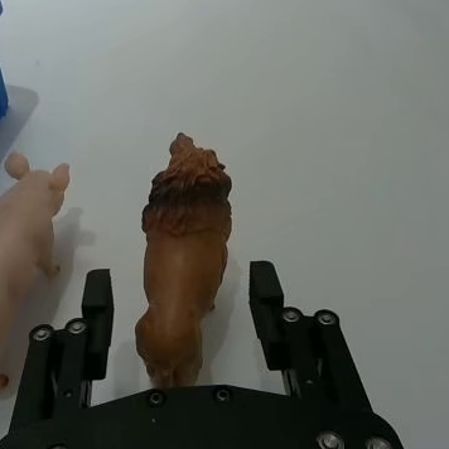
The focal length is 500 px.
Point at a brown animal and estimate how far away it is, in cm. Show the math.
Position in the image: (187, 212)
Edge pixels: (145, 258), (225, 264)
Apparent span = √((225 − 145)² + (264 − 258)²) = 80 px
Physical span ≈ 2.7 cm
Distance = focal length × physical span / apparent span = 500 × 2.7 / 80 = 16.9 cm
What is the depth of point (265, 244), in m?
0.241
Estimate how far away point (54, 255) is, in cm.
23.6
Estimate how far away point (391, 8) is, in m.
0.397
